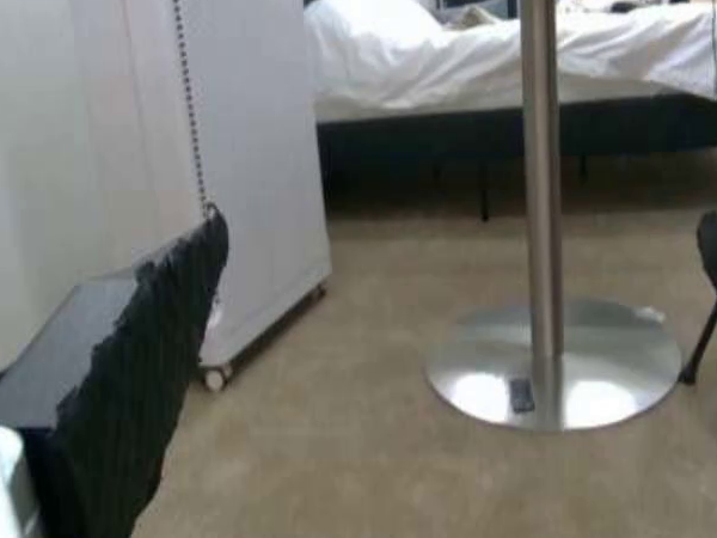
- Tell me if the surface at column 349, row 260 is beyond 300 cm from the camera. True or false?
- false
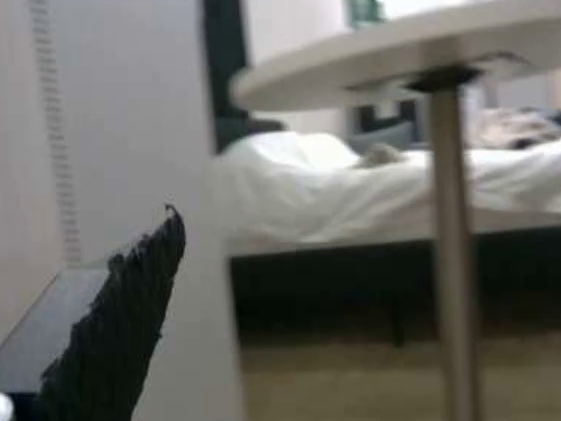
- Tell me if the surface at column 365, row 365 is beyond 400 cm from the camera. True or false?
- false
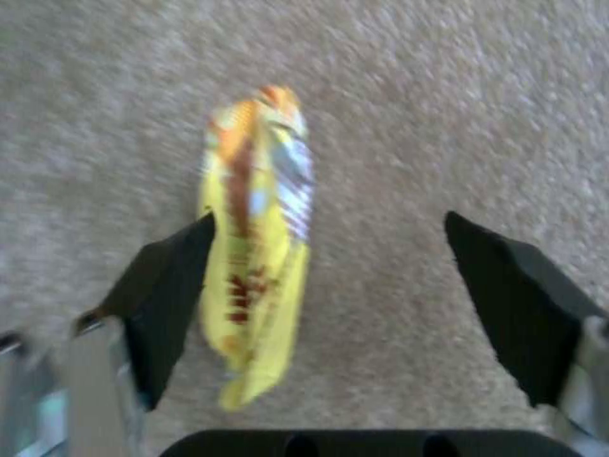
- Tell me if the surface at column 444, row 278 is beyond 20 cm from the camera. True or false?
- false
